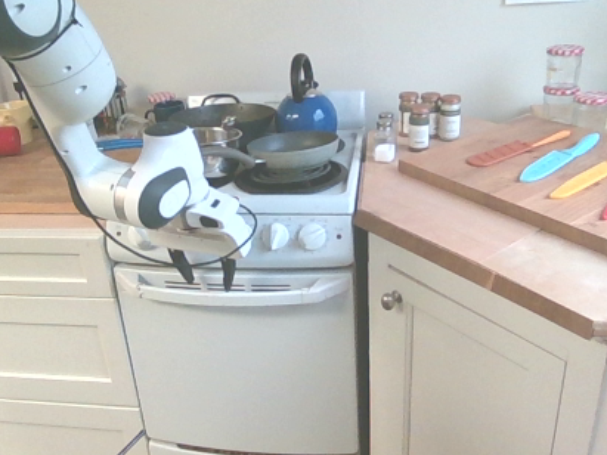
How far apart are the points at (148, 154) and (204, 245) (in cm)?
22.2
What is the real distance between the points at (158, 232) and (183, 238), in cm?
5.3
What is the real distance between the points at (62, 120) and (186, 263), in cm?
44.8
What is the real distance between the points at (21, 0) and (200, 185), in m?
0.482
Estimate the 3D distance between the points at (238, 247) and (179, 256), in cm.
15.4
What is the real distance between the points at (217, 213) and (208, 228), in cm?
3.4
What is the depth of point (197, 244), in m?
1.033
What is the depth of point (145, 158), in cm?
88.0
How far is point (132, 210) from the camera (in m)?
0.856
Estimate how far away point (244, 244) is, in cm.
100.5
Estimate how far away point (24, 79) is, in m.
0.681
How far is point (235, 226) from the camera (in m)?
0.985
